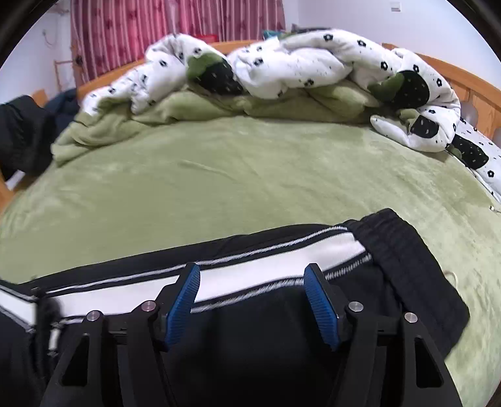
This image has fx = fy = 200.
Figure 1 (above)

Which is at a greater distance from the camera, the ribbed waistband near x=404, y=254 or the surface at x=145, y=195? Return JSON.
{"answer": "surface at x=145, y=195"}
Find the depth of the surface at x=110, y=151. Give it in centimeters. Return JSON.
{"answer_cm": 47.4}
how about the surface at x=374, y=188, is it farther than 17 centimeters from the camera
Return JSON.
{"answer": true}
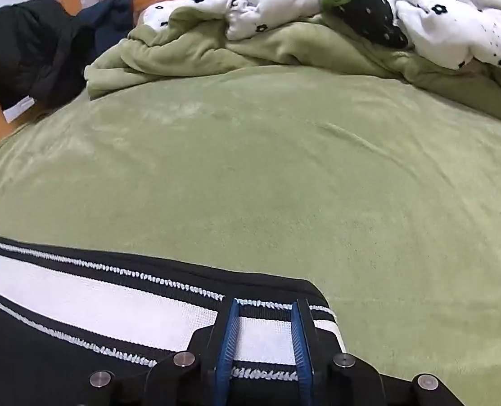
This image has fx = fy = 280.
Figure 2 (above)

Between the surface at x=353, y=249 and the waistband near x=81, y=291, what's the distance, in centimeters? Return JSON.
{"answer_cm": 16.8}
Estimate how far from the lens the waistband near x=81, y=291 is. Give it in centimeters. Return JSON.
{"answer_cm": 12.0}
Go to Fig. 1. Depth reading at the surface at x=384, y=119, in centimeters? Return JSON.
{"answer_cm": 43.8}
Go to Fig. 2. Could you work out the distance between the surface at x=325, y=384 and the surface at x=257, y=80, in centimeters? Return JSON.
{"answer_cm": 46.8}
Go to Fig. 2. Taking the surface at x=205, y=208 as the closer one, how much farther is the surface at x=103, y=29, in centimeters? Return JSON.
{"answer_cm": 45.7}
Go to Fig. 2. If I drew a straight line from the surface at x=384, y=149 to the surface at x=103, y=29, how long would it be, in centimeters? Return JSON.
{"answer_cm": 90.9}
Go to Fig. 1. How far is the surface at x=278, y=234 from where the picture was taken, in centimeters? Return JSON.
{"answer_cm": 18.0}
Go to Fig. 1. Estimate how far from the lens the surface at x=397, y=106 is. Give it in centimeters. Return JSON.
{"answer_cm": 41.2}
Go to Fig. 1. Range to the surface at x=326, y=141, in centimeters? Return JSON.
{"answer_cm": 40.1}
